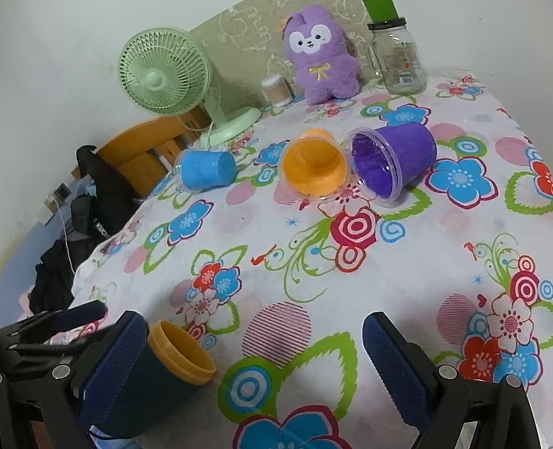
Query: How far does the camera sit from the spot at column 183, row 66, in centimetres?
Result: Depth: 44.7 cm.
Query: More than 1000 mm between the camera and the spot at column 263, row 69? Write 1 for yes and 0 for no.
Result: 0
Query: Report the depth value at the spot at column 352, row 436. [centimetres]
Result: I'd say 12.4 cm.
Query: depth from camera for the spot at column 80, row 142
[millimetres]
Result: That's 1000 mm.
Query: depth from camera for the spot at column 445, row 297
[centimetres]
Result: It's 16.3 cm away.
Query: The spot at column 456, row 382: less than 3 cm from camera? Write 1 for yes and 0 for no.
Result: 0
